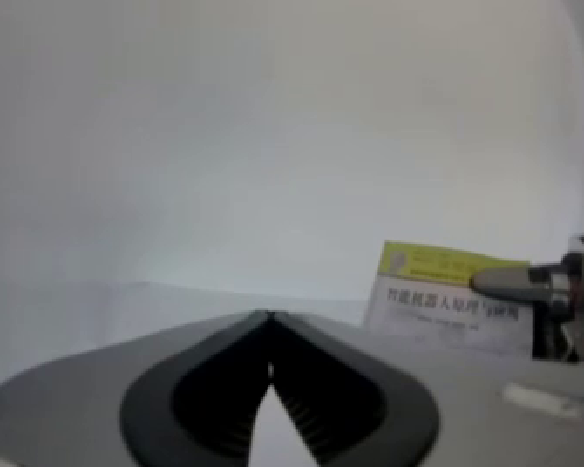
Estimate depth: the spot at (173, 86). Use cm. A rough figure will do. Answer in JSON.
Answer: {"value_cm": 42}
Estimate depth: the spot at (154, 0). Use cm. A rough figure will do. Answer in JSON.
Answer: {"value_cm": 35}
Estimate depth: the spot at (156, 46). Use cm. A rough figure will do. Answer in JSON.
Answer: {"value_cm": 38}
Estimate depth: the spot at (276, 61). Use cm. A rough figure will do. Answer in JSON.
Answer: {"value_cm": 45}
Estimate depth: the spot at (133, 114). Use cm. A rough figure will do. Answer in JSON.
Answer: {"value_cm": 41}
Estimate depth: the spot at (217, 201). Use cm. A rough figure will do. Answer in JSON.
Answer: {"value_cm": 51}
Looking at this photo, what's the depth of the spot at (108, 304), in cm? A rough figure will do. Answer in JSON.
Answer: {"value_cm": 50}
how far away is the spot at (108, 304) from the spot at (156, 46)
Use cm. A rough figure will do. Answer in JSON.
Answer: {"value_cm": 55}
